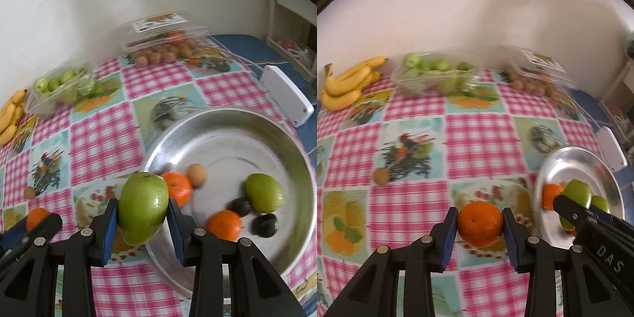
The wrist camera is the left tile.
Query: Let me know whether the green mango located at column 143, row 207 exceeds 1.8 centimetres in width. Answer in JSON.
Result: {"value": true}
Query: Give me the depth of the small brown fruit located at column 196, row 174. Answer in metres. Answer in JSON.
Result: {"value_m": 0.165}
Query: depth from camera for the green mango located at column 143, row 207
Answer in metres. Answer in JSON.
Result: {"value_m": 0.097}
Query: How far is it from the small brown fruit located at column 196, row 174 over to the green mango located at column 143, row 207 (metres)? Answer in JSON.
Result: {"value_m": 0.092}
